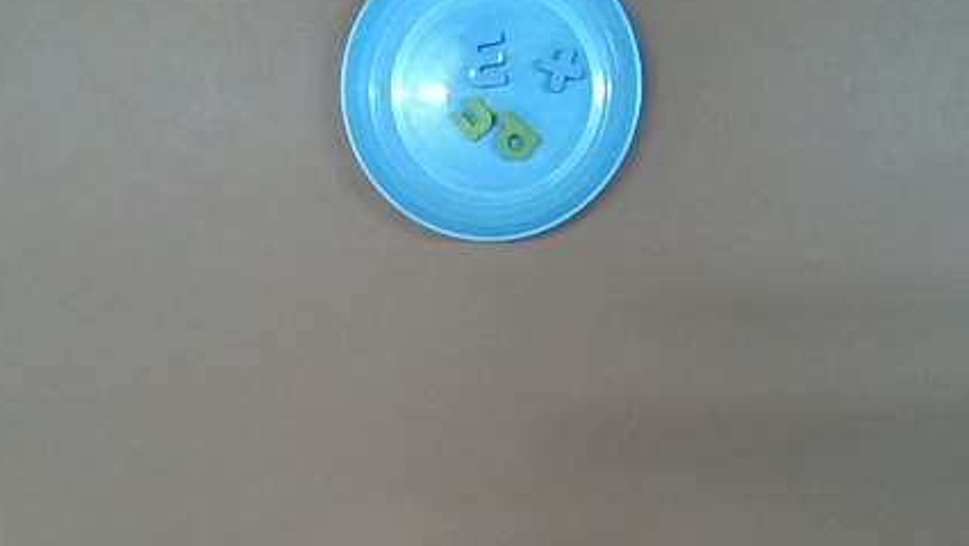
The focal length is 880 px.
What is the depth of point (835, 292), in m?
0.62
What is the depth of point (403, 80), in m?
0.60
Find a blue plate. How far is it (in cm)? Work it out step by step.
Position in the image: (494, 69)
Edge pixels: (342, 86), (640, 86)
Size in pixels = 640 - 342 = 298 px
Real size: about 19.8 cm
Distance = focal length * real size / size in pixels = 880 * 19.8 / 298 = 58.5 cm
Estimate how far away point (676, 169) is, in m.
0.61
